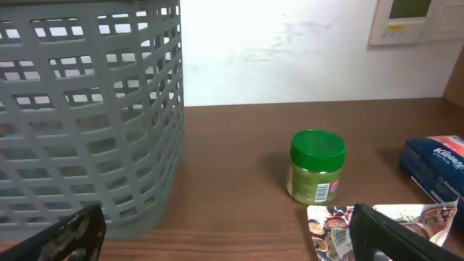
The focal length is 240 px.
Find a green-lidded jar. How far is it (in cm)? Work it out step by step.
Location: (317, 149)
Edges: (290, 163), (341, 171)
Size in pixels = √((341 - 290)² + (171 - 163)²) = 52 px
Actual size ≈ 6.0 cm
Distance from the camera = focal length × actual size / size in pixels = 240 × 6.0 / 52 = 27.7 cm
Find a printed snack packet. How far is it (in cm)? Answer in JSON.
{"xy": [425, 218], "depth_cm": 22.6}
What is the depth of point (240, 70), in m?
0.58
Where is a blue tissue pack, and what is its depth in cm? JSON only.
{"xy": [432, 154], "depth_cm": 31.2}
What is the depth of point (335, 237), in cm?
25.1
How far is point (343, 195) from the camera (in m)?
0.33
